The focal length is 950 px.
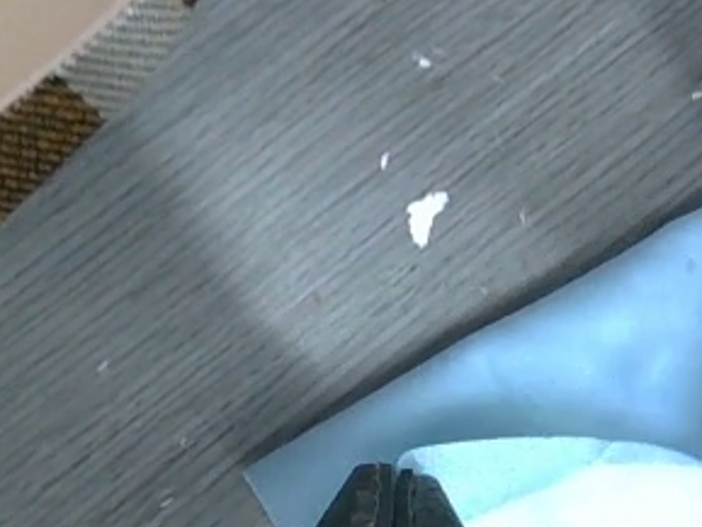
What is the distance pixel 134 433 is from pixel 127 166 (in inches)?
1.80

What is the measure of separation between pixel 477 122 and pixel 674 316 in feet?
0.176

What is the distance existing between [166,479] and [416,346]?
5.2 centimetres

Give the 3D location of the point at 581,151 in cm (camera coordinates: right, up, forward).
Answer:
(4.4, 2.1, 18.5)

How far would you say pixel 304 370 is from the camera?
0.174 metres

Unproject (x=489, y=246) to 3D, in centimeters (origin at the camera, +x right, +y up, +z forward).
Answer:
(2.6, 0.3, 18.1)

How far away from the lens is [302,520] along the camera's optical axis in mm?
171

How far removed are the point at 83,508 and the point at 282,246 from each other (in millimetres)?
58

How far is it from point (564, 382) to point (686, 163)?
0.169 feet

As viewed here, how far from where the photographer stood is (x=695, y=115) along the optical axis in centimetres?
19.1

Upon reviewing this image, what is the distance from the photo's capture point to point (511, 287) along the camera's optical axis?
183 mm

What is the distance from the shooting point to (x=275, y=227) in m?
0.170

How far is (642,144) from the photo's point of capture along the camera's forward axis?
188 millimetres

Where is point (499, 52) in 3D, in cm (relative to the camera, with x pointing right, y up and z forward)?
(2.7, 3.8, 17.8)

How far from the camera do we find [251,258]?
17.0cm

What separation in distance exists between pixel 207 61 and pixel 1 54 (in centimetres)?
5.2

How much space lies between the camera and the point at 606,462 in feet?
0.617

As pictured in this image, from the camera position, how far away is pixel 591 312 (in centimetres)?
18.1
